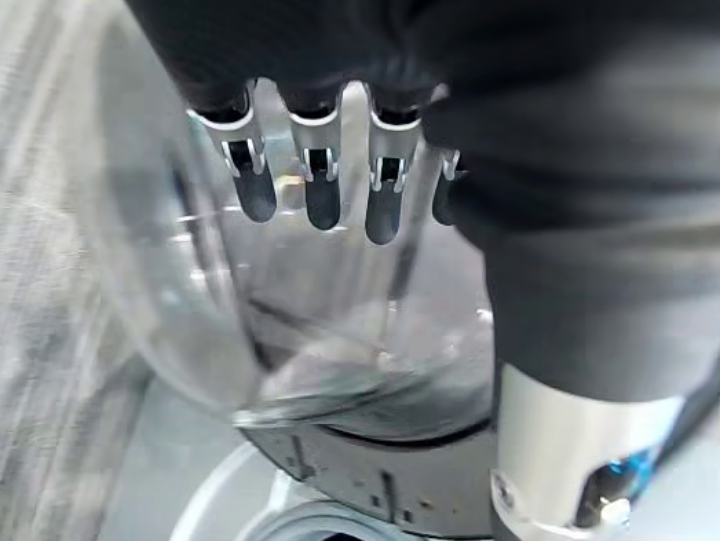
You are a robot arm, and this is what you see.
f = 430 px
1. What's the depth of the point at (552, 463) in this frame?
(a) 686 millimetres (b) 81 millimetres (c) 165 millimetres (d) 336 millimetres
(b)
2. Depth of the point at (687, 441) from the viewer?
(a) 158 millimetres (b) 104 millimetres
(a)
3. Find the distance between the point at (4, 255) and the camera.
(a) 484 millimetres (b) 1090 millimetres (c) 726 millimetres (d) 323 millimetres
(a)
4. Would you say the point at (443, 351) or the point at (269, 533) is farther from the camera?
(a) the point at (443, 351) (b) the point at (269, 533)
(b)
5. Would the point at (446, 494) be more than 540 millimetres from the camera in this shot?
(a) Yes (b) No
(b)
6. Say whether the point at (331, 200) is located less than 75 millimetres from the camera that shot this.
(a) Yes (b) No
(b)
